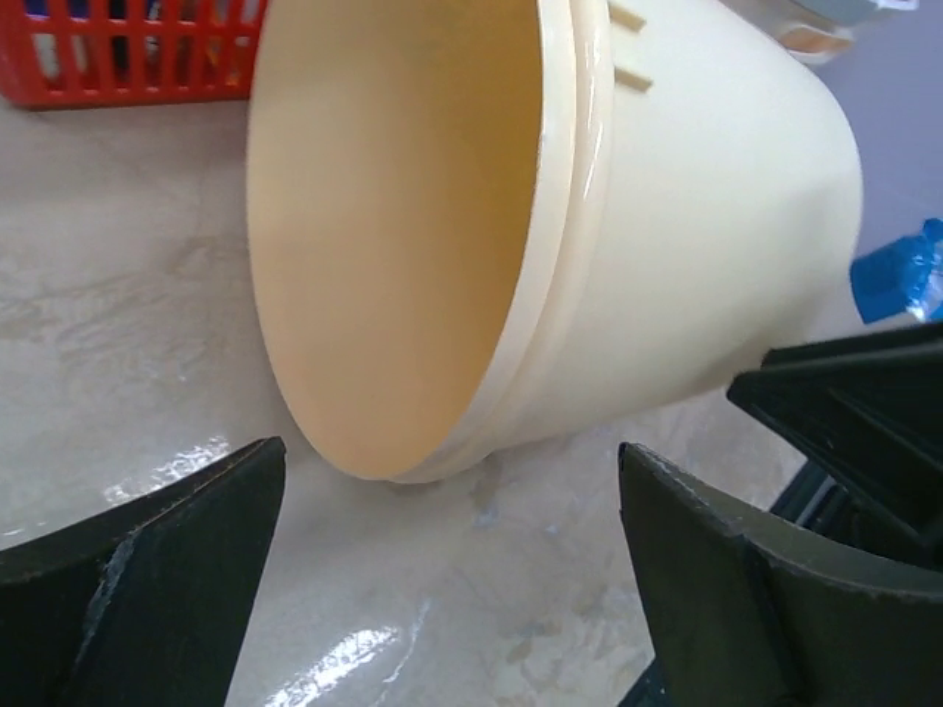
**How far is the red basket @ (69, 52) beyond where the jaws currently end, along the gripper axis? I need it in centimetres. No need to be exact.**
Estimated 19 centimetres.

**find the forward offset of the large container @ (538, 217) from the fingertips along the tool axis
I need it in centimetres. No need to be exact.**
Roughly 3 centimetres.

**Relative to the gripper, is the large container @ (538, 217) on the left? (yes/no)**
No

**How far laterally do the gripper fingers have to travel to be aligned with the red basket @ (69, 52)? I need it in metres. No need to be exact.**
About 0.17 metres left, I think.

